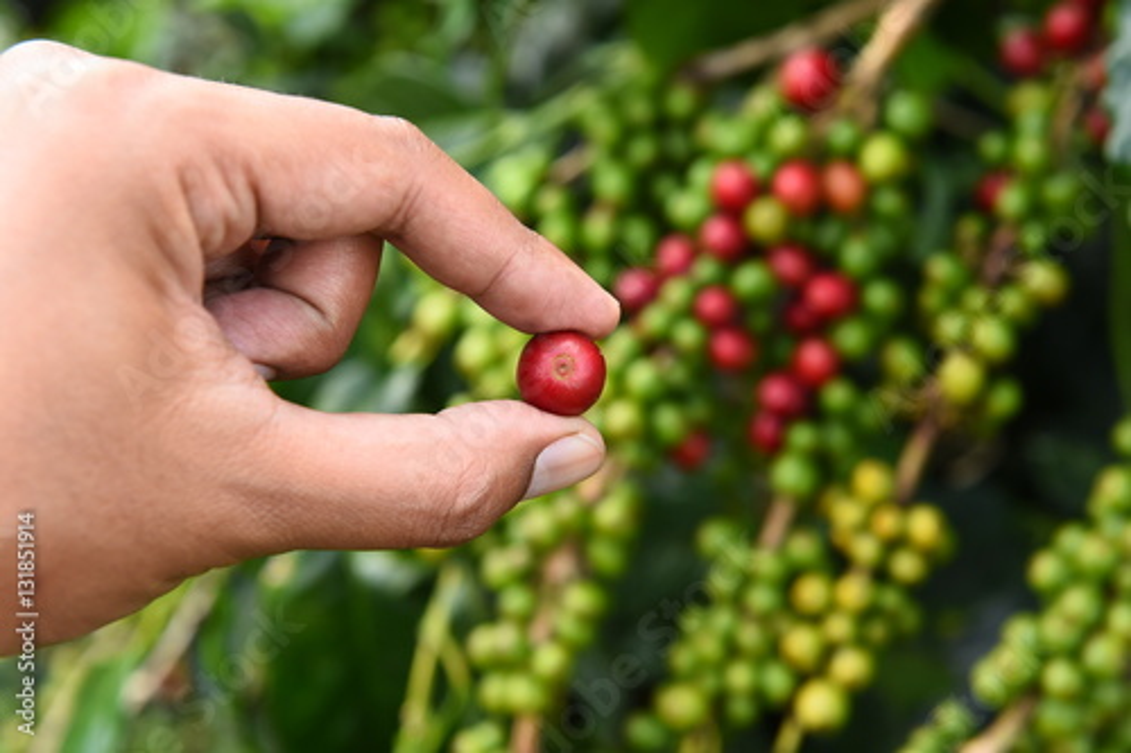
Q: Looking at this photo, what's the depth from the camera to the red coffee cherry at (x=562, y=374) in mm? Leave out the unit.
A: 317
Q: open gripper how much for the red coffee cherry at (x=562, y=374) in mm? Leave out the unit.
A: 14
